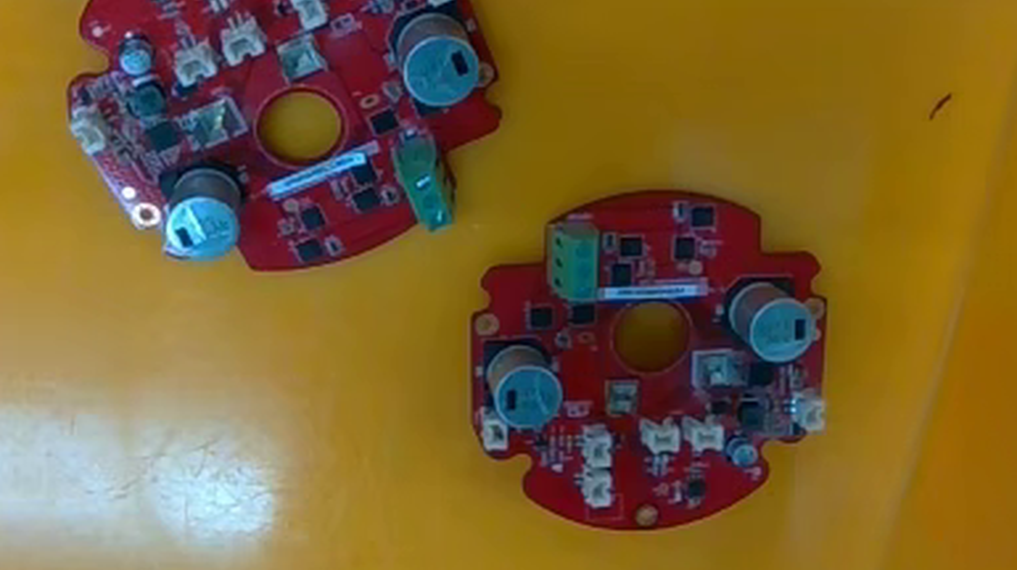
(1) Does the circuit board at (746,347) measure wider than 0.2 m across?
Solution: no
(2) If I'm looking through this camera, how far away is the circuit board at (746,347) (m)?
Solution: 0.262 m
